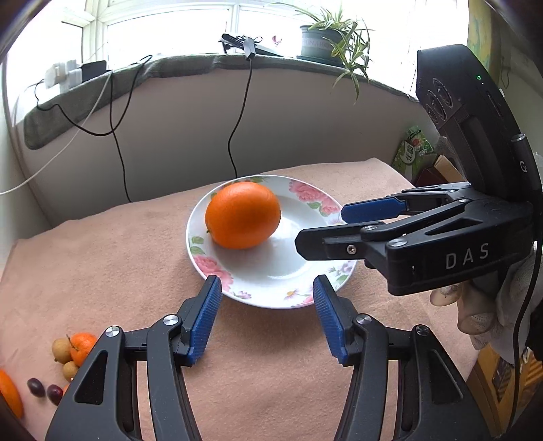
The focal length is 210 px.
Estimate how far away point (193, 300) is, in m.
0.092
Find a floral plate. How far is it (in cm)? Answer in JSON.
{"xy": [268, 274], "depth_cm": 20.1}
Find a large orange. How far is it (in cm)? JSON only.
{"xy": [244, 213], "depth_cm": 18.2}
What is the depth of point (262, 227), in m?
0.190
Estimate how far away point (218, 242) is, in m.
0.191
